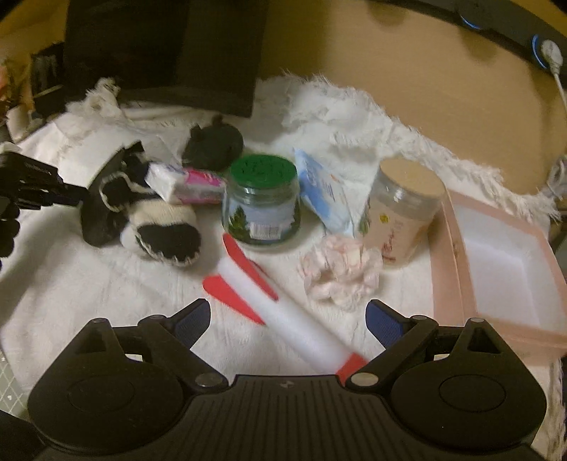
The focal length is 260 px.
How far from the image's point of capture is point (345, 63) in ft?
1.12

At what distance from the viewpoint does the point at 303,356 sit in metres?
0.18

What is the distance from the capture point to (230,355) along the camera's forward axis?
19.2 cm

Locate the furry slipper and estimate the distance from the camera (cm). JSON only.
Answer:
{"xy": [160, 227], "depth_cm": 21.4}

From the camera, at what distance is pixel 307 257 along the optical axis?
24.7 cm

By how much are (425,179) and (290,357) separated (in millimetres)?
206

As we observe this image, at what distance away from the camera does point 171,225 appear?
0.725ft

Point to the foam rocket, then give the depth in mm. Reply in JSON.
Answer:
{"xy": [284, 312], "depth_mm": 194}

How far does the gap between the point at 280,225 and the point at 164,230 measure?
107 mm

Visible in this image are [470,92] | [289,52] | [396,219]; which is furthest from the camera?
[289,52]

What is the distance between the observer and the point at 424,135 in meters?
0.35

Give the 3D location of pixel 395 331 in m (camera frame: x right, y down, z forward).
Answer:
(0.045, 0.037, 0.100)

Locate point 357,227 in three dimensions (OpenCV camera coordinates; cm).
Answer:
(7.7, -1.6, 28.7)

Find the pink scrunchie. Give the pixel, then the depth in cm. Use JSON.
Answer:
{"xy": [340, 280], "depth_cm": 22.0}

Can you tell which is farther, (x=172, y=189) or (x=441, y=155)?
(x=441, y=155)

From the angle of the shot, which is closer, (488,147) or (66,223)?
(66,223)

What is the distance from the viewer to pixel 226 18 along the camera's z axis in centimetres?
25.6

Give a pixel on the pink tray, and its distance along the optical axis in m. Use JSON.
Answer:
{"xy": [496, 255], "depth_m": 0.304}

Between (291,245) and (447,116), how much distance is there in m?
0.32

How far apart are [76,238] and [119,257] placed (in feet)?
0.28

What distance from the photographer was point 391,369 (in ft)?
0.20
